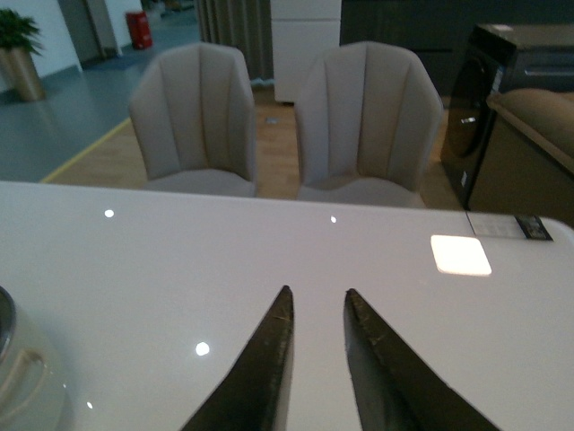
Input: Which of the spot at (143, 405) or the spot at (498, 74) is the shorter distance from the camera?
Output: spot at (143, 405)
Input: Which of the spot at (500, 72) or the spot at (409, 54) is the shorter distance from the camera?
Output: spot at (409, 54)
Input: Which of the spot at (416, 101) or the spot at (108, 402) is the shorter distance from the camera?
Output: spot at (108, 402)
